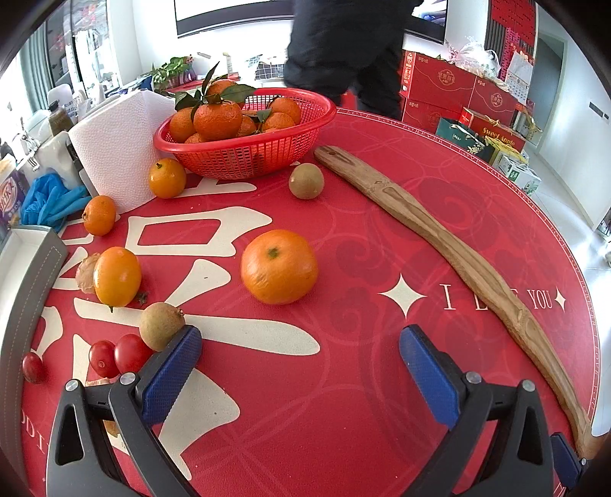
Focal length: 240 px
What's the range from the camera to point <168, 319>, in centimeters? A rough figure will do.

10 cm

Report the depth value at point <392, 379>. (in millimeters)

100 mm

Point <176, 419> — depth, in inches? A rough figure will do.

3 in

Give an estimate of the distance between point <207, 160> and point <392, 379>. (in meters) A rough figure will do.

0.18 m

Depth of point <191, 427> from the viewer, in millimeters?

84 mm

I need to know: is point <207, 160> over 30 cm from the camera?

nope

